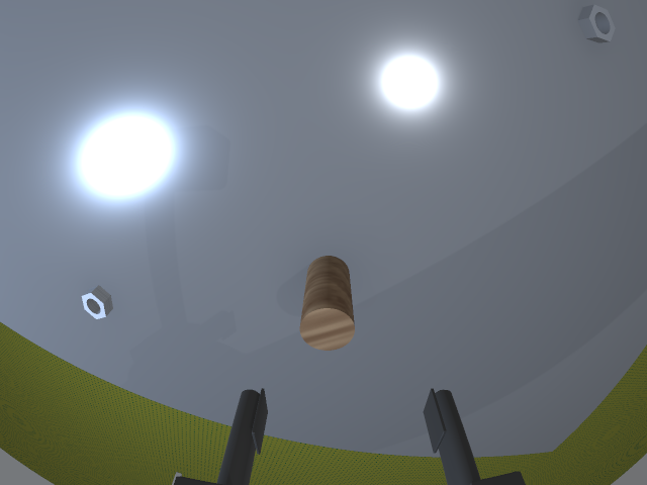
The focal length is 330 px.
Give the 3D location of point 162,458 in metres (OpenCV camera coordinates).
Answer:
(-0.938, 1.255, 1.450)

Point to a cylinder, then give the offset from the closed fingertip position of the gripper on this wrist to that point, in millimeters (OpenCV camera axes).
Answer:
[328, 305], offset (-8, -37, 38)

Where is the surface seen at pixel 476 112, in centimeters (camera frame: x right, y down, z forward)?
(9.8, -8.3, 18.2)

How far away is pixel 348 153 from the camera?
0.196 meters

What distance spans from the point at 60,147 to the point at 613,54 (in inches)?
17.32

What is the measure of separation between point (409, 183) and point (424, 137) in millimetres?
31

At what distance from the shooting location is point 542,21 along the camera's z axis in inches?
5.94

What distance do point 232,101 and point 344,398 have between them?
0.872 ft

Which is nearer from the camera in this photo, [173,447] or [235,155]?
[235,155]

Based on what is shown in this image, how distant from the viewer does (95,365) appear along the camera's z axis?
0.939 ft

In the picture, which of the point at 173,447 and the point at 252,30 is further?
the point at 173,447

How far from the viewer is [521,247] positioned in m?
0.218

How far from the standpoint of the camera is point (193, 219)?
0.215 metres

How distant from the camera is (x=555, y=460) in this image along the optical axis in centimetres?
150.2

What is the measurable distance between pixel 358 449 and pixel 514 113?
1.194 feet

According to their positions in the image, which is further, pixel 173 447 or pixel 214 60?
pixel 173 447

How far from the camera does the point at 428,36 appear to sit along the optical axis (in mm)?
164

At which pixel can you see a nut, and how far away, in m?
(101, 298), 0.234 m

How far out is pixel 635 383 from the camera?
121.2cm
